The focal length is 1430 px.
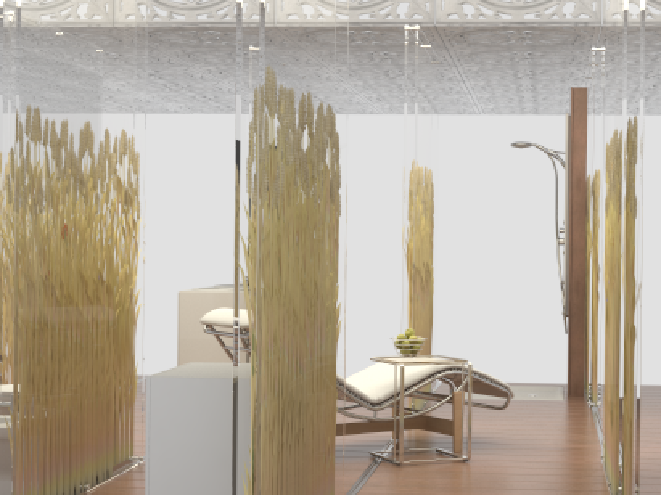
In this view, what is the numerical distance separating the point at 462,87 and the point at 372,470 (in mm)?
7901

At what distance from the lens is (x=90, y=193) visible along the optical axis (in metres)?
6.69

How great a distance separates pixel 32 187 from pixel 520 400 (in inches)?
218

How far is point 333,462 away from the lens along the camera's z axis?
19.1ft

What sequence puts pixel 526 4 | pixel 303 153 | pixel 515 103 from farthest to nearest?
pixel 515 103 → pixel 526 4 → pixel 303 153

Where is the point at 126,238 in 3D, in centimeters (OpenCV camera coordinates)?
(-102, -4, 724)

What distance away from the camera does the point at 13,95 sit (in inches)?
233

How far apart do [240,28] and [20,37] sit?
1.76 meters

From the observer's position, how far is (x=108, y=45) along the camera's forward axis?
22.7 feet

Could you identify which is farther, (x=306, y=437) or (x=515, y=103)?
(x=515, y=103)

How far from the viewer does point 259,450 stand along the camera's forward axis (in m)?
4.34

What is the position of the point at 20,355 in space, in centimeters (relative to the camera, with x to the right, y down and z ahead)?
(-124, 44, 583)

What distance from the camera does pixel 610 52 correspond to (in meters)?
7.12

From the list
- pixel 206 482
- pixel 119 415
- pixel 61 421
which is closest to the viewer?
pixel 206 482

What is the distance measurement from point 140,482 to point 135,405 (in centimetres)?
57

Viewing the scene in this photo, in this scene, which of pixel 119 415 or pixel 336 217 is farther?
pixel 119 415

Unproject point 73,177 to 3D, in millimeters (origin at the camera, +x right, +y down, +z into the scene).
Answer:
(-1141, -311, 6443)

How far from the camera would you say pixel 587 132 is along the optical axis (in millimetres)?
11109

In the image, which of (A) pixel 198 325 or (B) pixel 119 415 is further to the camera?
(A) pixel 198 325

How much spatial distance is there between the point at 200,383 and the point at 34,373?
59.3 inches

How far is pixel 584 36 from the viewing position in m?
10.9

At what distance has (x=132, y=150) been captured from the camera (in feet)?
24.1

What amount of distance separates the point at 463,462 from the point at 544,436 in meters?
1.18
